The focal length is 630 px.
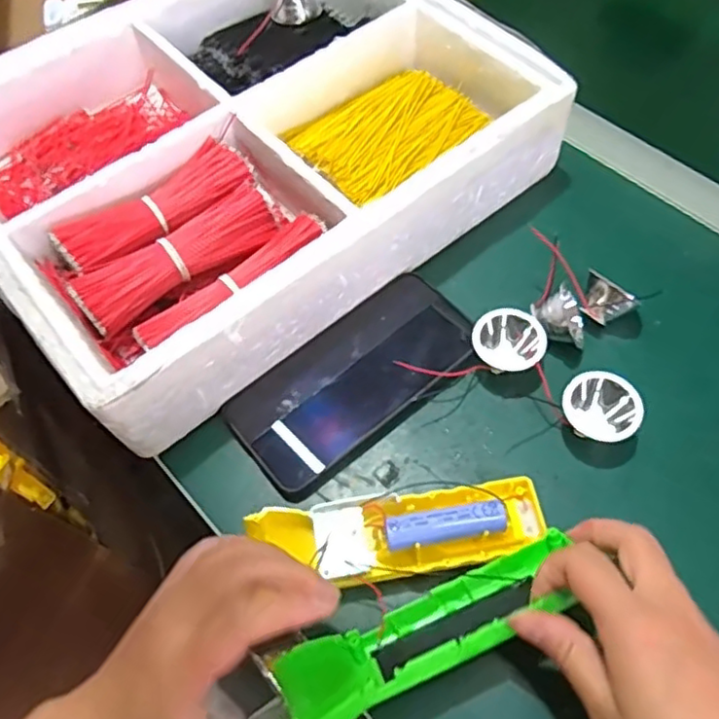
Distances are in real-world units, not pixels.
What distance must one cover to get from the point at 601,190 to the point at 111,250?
0.360 m

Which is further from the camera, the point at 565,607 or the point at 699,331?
the point at 699,331

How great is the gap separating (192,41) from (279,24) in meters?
0.076

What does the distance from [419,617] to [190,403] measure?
0.180 m

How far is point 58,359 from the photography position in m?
0.348

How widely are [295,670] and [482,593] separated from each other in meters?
0.103

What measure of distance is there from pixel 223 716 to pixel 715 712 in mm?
306

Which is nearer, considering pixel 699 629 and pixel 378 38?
pixel 699 629

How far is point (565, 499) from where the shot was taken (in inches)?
14.94

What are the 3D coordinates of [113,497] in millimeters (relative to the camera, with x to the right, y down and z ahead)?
(-308, 173, 808)

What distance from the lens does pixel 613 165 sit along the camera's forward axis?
1.618ft

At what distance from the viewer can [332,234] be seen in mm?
389

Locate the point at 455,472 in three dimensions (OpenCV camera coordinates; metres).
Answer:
(0.060, 0.069, 0.388)

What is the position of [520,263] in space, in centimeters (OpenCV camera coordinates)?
(11.7, -7.0, 45.4)

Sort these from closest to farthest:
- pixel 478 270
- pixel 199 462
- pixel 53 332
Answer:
pixel 53 332
pixel 199 462
pixel 478 270

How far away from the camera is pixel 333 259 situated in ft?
1.253

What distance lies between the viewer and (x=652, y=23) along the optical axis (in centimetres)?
131.5

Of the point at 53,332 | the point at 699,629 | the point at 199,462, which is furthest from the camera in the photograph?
the point at 199,462

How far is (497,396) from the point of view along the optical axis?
0.407 metres

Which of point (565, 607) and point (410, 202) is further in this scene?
point (410, 202)

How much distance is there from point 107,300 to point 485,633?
0.284 meters

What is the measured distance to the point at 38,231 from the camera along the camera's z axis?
0.410 metres

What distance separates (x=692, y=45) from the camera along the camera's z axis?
1.315 meters
